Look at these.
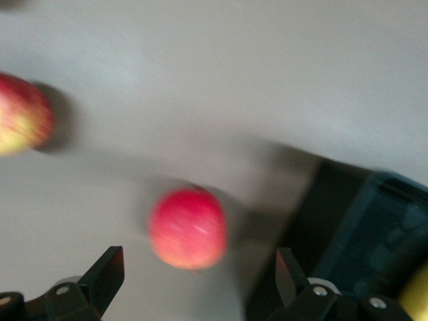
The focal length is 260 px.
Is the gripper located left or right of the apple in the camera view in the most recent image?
right
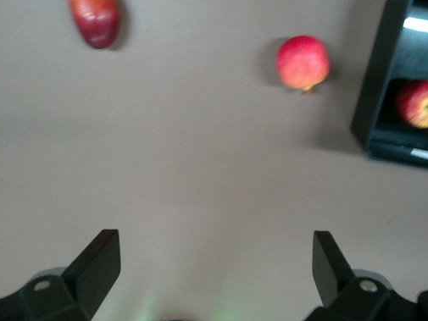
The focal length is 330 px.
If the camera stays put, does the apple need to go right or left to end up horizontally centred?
left
